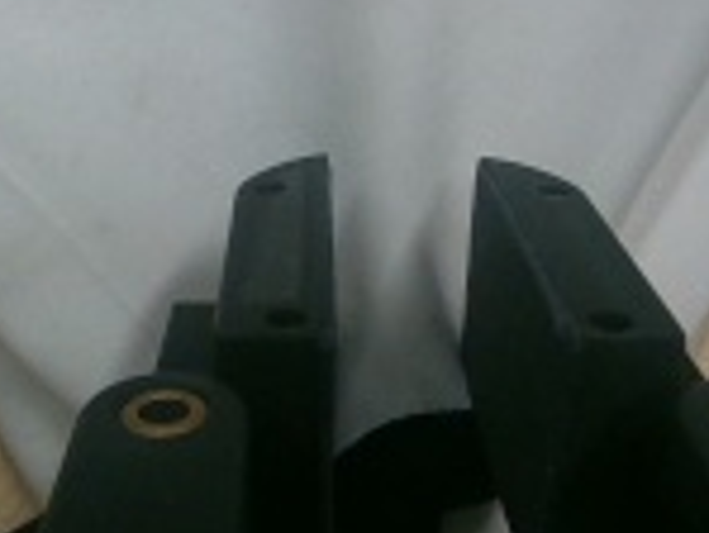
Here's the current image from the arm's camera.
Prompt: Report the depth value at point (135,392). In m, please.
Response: Close to 0.067 m.

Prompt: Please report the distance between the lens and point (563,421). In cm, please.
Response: Its depth is about 7.0 cm.

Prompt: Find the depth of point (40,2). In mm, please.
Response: Looks like 110 mm.

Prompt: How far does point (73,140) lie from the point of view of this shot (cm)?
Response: It's about 9.9 cm away.

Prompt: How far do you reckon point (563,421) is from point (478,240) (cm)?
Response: They're about 2.2 cm apart.

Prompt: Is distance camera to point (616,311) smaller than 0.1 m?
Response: yes

